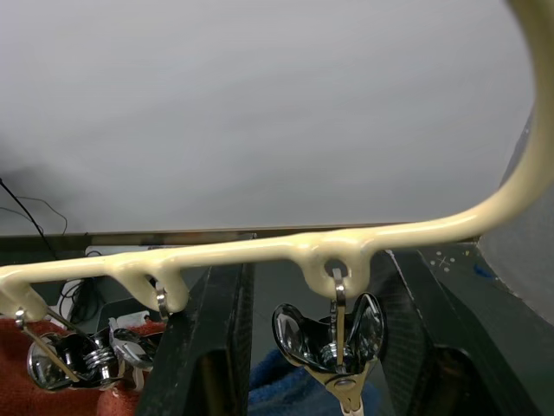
If I'm looking through this camera, how far away is point (512, 202) (centimeters)? No need to be exact. Leave out the unit.
=> 6
depth of point (107, 373)
Use centimeters. No need to be exact. Leave out the unit.
=> 8
Let me know the depth of point (340, 356). Use centimeters. No need to be exact. Leave out the unit.
=> 9
Find the distance between point (107, 373) and point (305, 242). Use centimeters. No need to be exact. Leave out the unit.
=> 6
I need to know if point (305, 242) is closer than 16 cm to the camera.
=> yes
Depth estimate for point (523, 209), please. Use centimeters. No need to be exact. Leave out the unit.
=> 6
Depth reading at point (418, 298) (centimeters)? No need to be exact. Leave out the unit.
=> 7
